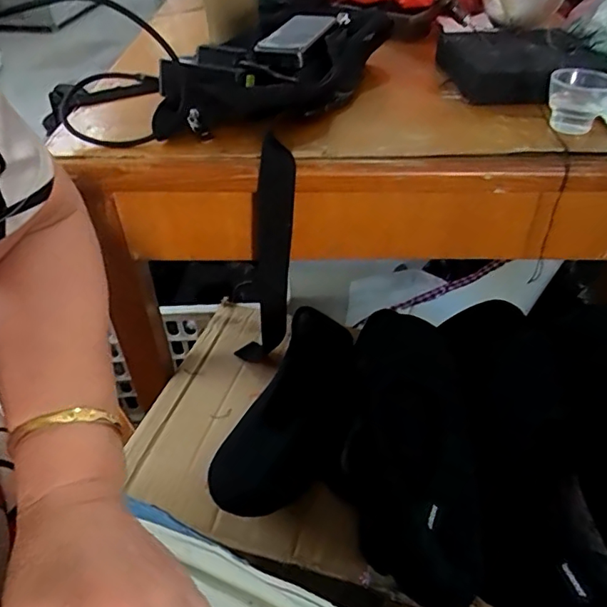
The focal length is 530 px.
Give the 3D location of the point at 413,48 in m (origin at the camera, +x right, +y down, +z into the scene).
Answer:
(0.137, -0.317, 0.655)

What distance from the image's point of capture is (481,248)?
1.684 feet

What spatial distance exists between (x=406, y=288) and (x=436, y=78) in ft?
1.693

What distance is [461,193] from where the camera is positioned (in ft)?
1.502

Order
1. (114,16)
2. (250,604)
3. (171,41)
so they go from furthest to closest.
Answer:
(114,16) > (171,41) > (250,604)

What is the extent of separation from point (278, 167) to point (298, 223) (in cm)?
6.9

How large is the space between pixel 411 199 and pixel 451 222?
0.049 meters

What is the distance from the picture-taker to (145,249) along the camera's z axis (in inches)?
21.13

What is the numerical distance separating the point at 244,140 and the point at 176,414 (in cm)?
32.3

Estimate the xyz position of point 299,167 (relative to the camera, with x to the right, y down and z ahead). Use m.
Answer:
(-0.003, -0.116, 0.453)

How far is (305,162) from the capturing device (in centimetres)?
45.5

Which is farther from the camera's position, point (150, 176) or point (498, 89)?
point (498, 89)

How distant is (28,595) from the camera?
242 millimetres

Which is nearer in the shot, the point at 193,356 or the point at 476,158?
the point at 476,158

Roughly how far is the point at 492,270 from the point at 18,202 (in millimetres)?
852

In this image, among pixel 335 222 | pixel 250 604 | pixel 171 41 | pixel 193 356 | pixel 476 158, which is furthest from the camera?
pixel 171 41

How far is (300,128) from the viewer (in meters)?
0.475

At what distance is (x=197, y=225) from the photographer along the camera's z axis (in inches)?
20.35

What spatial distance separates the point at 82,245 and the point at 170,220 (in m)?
0.165

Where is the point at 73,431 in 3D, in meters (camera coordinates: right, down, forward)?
(-0.125, 0.069, 0.290)

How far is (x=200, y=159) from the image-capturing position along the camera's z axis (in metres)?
0.464

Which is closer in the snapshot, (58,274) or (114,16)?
(58,274)

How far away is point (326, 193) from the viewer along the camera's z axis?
460 millimetres
